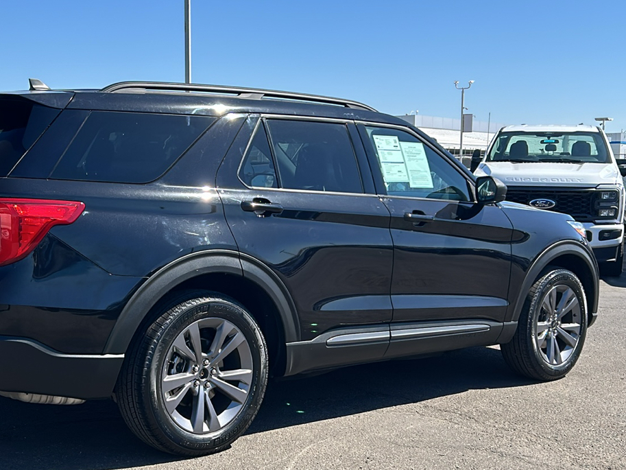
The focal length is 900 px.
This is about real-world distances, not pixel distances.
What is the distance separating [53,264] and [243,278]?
39.4 inches

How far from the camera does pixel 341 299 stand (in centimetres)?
490

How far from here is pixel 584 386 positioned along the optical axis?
6.17m

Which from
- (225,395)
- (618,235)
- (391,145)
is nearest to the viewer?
(225,395)

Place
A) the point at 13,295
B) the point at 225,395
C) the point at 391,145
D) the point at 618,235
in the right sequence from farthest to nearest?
the point at 618,235 > the point at 391,145 > the point at 225,395 > the point at 13,295

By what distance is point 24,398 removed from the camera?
12.8 feet

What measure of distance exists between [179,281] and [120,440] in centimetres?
104

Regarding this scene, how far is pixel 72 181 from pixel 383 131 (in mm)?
2150

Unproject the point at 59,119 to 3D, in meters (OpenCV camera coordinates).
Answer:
(-1.18, -0.54, 4.11)

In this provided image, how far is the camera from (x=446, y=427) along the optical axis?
5.06m

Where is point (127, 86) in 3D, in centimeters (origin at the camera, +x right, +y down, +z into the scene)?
(-94, -76, 451)

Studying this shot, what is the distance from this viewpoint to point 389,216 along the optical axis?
517cm

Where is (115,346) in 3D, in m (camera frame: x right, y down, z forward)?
(-0.89, 0.50, 3.99)

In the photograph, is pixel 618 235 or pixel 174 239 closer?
pixel 174 239

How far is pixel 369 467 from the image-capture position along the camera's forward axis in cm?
434

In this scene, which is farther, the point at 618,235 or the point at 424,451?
the point at 618,235

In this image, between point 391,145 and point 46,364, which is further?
point 391,145

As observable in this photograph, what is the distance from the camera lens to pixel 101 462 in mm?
4258

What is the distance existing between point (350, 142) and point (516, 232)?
58.2 inches

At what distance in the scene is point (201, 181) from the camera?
4.40 meters

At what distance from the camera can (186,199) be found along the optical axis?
169 inches

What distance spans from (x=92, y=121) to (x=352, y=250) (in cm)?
159

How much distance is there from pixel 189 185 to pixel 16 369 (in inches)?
47.1
